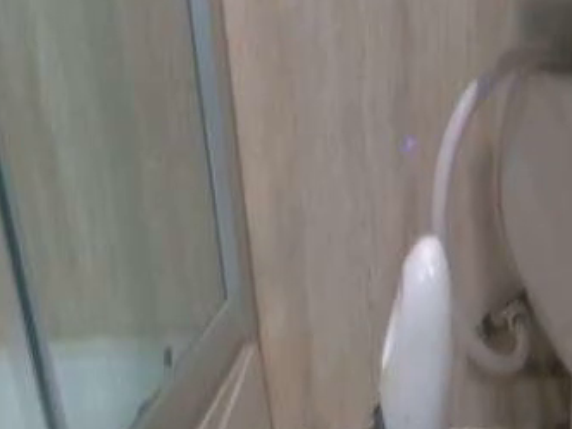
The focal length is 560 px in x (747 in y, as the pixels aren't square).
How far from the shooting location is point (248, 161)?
751 millimetres

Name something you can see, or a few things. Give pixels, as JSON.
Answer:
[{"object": "toilet brush", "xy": [414, 359]}]

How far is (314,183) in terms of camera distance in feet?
2.387

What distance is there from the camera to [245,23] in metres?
0.731

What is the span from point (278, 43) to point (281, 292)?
0.779 ft

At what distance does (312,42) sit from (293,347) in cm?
29.8

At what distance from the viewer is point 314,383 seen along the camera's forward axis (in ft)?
2.502

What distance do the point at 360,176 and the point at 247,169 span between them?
0.148m

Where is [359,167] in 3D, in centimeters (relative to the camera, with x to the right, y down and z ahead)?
(9.3, -4.3, 70.8)

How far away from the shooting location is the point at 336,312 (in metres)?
0.741

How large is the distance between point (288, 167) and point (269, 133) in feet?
0.132

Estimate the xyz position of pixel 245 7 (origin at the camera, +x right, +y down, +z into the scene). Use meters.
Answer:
(-0.045, -0.188, 0.728)

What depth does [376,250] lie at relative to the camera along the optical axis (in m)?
0.717

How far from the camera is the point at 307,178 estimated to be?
0.730 metres

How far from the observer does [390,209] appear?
27.71 inches
